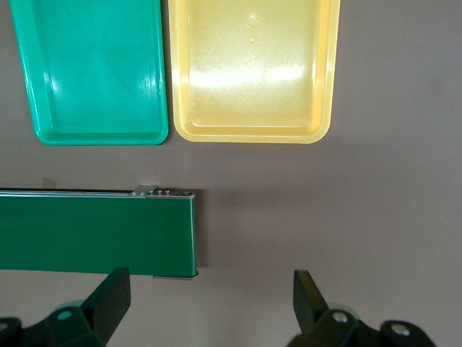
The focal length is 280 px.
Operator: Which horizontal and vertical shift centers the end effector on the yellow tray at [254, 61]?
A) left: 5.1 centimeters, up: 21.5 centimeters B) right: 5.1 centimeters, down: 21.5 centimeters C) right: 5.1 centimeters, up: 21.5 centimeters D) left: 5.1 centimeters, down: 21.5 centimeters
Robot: C
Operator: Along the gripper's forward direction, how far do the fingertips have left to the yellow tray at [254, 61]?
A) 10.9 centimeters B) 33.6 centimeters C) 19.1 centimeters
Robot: B
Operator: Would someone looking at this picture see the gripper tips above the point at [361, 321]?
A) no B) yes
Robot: B
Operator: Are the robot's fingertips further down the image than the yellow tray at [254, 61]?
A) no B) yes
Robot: B
